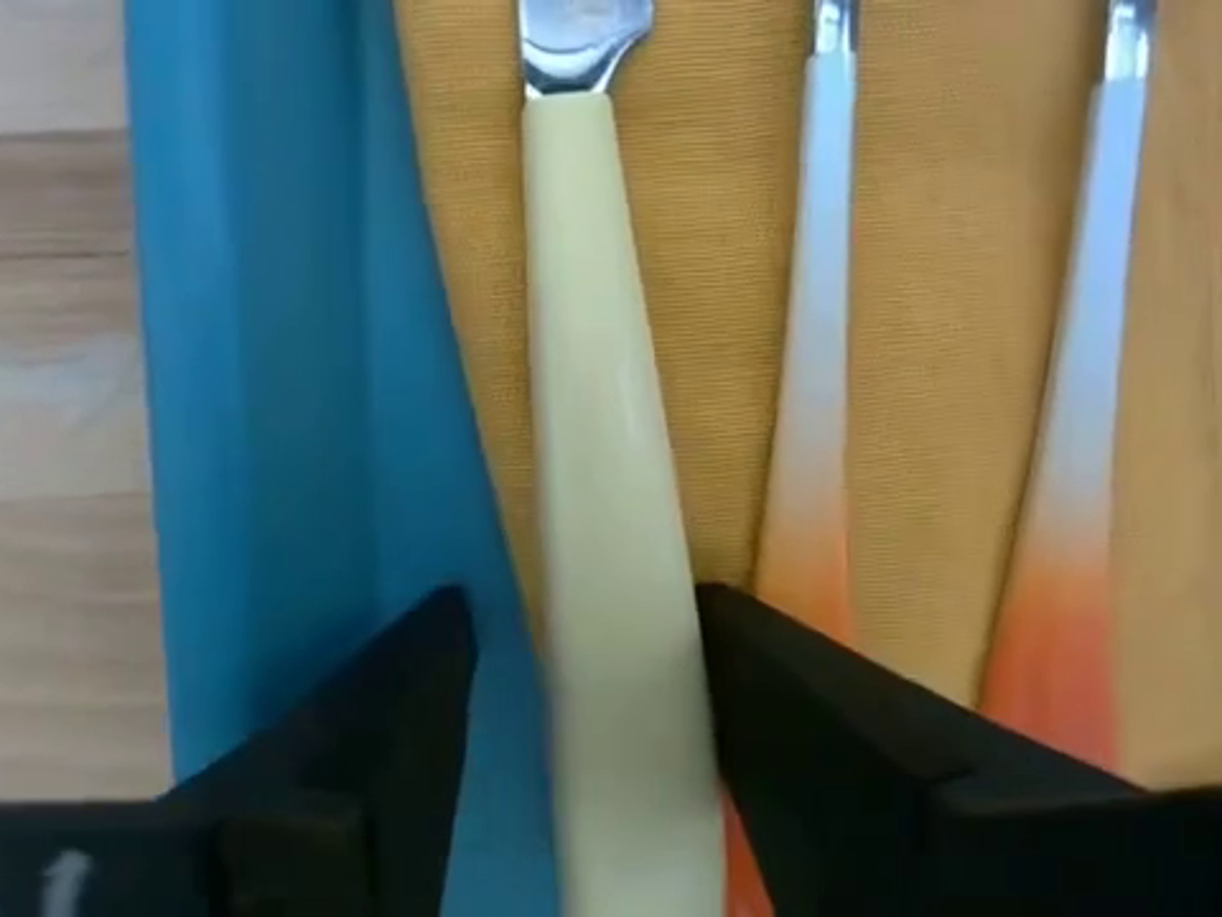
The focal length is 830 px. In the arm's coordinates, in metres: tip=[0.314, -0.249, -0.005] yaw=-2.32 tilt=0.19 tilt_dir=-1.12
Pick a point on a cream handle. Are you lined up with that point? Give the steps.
Cream handle: at (625, 739)
Spot straight below the gripper: (573, 610)
Gap right in the image ≈ 0.003 m
Gap up in the image ≈ -0.007 m
Image right, in the arm's axes = (cos(yaw), sin(yaw)) = (cos(-2.32), sin(-2.32)) = (-0.681, -0.732)
Image up, in the arm's axes = (-sin(yaw), cos(yaw)) = (0.732, -0.681)
Move = gap right × image right + gap up × image up = 0.003 × (-0.681, -0.732) + (-0.007) × (0.732, -0.681) = (-0.007, 0.003) m
Goal = tip + move = (0.314, -0.249) + (-0.007, 0.003) = (0.307, -0.246) m
Length of the move = √((-0.007)² + 0.003²) = 0.008 m
Lined up (within 0.02 m)? 0.008 < 0.02, so yes
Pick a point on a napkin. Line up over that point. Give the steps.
Napkin: at (922, 304)
Spot straight below the gripper: (573, 610)
Gap right in the image ≈ 0.038 m
Gap up in the image ≈ 0.040 m
Image right, in the arm's axes = (cos(yaw), sin(yaw)) = (cos(-2.32), sin(-2.32)) = (-0.681, -0.732)
Image up, in the arm's axes = (-sin(yaw), cos(yaw)) = (0.732, -0.681)
Move = gap right × image right + gap up × image up = 0.038 × (-0.681, -0.732) + 0.040 × (0.732, -0.681) = (0.003, -0.055) m
Goal = tip + move = (0.314, -0.249) + (0.003, -0.055) = (0.317, -0.304) m
Length of the move = √(0.003² + (-0.055)²) = 0.055 m
Lined up before moving (within 0.02 m)? 0.055 ≥ 0.02, so no
